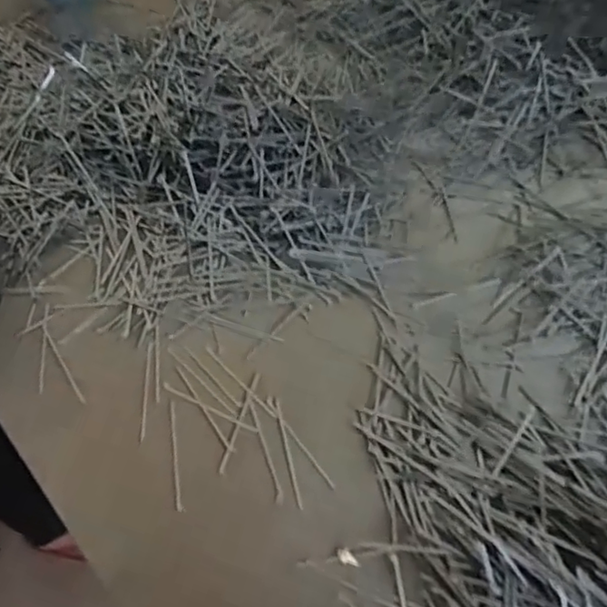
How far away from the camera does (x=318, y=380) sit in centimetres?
62.8

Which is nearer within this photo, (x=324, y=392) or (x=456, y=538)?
(x=456, y=538)

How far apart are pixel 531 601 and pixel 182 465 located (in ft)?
1.015

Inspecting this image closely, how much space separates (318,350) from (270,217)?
17.0 cm

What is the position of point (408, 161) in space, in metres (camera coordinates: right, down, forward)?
(0.143, -0.195, 0.801)

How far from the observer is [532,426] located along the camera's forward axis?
0.603 metres

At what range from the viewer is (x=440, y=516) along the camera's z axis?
0.553 m

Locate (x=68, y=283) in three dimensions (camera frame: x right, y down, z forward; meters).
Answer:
(-0.277, -0.023, 0.670)

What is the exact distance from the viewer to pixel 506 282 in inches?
27.57

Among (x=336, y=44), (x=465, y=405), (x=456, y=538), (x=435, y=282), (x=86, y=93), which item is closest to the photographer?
(x=456, y=538)

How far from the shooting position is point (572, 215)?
29.96 inches

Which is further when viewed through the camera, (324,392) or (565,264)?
(565,264)

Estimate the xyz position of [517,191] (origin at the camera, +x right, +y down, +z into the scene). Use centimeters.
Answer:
(27.7, -14.6, 78.1)

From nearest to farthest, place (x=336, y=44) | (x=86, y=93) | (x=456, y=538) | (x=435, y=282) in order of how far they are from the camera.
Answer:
(x=456, y=538)
(x=435, y=282)
(x=86, y=93)
(x=336, y=44)

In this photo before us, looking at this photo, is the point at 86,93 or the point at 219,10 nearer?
the point at 86,93

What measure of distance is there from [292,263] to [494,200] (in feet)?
0.932

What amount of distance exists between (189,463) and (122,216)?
32.7 cm

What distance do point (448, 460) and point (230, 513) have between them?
0.210 m

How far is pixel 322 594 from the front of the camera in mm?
525

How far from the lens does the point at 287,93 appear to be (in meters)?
0.812

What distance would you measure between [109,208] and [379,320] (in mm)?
366

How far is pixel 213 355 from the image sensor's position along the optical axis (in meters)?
0.638

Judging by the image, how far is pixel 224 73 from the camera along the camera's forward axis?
81.2 centimetres
